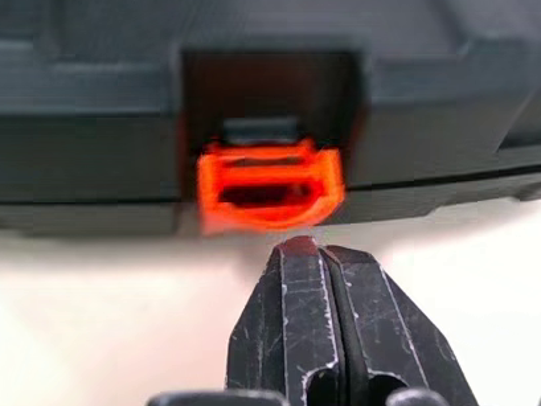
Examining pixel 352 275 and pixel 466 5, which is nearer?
pixel 352 275

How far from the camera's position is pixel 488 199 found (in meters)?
0.16

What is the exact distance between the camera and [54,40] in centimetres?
8.9

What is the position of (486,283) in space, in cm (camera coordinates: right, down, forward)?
(6.3, 2.3, 14.9)

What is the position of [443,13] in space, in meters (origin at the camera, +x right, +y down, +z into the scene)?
(0.034, -0.037, 0.106)

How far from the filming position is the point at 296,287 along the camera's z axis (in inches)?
2.90

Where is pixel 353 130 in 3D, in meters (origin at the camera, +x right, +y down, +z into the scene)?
(0.016, -0.014, 0.104)

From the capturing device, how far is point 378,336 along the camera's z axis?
6.5cm

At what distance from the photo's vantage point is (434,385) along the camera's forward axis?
2.30 inches

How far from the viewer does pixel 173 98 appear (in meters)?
0.09

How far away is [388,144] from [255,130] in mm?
27

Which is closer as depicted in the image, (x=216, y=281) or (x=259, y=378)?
(x=259, y=378)

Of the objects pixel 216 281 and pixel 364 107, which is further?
pixel 216 281

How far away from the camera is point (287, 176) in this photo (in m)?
0.10

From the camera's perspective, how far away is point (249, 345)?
0.223 ft

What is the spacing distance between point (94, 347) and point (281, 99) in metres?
0.08

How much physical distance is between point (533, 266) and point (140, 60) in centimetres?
12.6

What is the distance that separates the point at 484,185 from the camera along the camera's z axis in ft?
0.46

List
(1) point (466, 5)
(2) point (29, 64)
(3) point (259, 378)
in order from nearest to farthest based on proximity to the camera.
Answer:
(3) point (259, 378) < (2) point (29, 64) < (1) point (466, 5)

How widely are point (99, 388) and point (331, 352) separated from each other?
8.2 centimetres

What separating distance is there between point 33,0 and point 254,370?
0.07 m

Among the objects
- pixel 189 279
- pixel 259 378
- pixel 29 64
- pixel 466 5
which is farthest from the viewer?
pixel 189 279
